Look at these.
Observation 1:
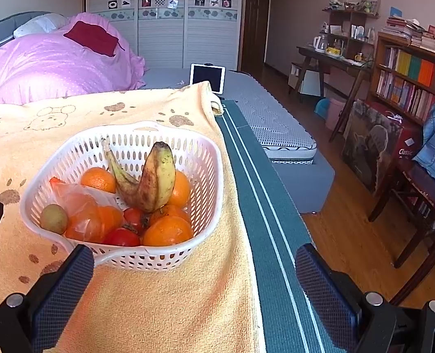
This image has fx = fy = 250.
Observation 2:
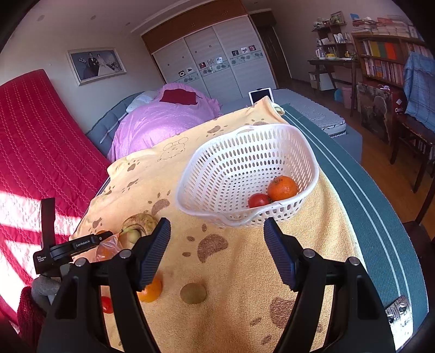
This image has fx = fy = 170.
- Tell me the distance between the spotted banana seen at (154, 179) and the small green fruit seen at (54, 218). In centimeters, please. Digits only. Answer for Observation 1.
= 9.0
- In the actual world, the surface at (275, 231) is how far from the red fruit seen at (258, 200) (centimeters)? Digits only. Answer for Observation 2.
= 11.2
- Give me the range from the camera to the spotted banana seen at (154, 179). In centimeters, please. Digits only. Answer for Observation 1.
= 19.5
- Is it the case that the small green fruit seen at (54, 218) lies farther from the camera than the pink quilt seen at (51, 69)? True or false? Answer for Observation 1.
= False
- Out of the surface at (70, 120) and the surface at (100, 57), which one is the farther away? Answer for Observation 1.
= surface at (100, 57)
